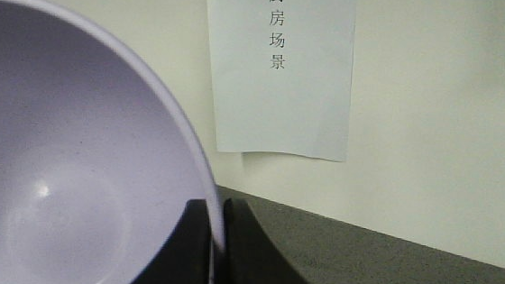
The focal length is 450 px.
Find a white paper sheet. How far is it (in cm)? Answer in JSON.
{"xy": [282, 40], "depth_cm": 64.0}
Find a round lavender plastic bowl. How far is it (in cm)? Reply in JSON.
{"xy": [68, 159], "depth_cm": 16.7}
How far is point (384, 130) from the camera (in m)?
0.633
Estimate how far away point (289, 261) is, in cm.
66.1
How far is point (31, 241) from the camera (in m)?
0.168
